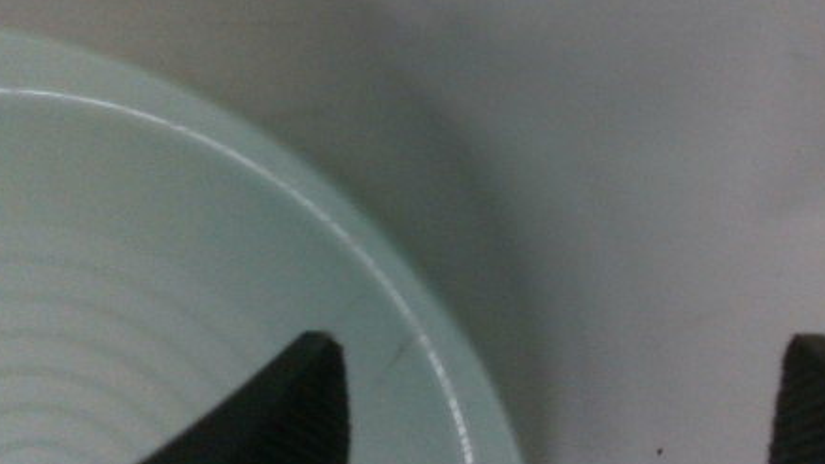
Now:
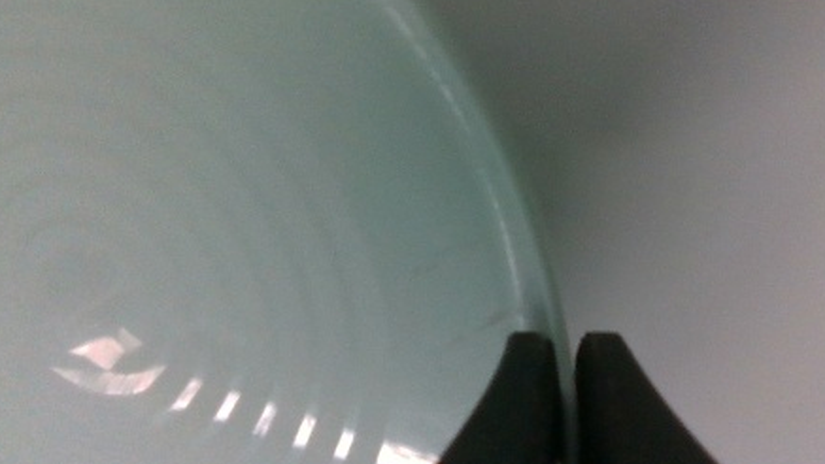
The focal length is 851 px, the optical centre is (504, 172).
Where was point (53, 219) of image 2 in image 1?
out of view
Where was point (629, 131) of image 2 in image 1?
[419, 107]
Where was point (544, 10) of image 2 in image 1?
out of view
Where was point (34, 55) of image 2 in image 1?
out of view
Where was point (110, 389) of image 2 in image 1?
out of view
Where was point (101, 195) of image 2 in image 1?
out of view
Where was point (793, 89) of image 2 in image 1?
[578, 58]
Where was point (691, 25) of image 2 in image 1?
out of view
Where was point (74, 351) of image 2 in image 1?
out of view
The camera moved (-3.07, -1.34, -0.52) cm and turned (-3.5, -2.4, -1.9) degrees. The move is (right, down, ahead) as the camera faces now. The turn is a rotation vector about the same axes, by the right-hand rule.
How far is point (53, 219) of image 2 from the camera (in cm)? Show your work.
In image 1: out of view, so can't triangulate
Depth ≈ 14.1 cm
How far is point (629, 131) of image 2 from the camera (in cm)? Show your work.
In image 1: (419, 107)
Lens distortion: small
Corrected for the turn = (419, 107) rotated by (3.5, 2.4, 1.9) degrees = (458, 52)
Disparity in x = 458 - 629 = -171 px
Pixels from centre = 458 - 504 = -46 px
Depth = (focal length * move right - pixels from centre * move ahead) / disparity = (851 * (-3.07) - (-46) * (-0.52)) / (-171) = (-2612.57 - 23.92) / (-171) = -2636.49 / (-171) = 15.4 cm
